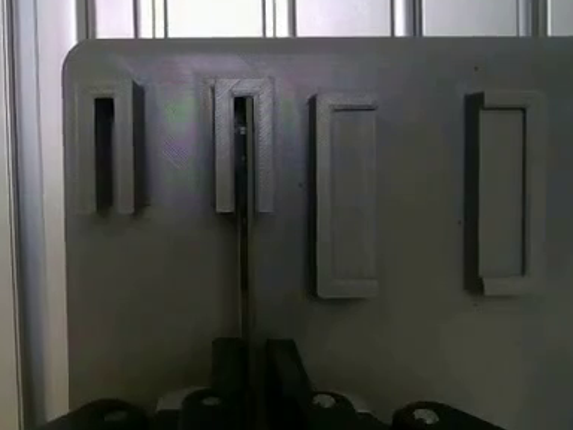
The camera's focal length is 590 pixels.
the spot at (282, 15) distance from viewpoint	178 millimetres.
the grey holder block at (242, 120) depth (from camera)	159 millimetres.
excess range of the grey holder plate at (152, 305) relative to the spot at (88, 167)	23 millimetres.
3D dist the spot at (36, 21) to the grey holder block at (242, 120)	73 millimetres.
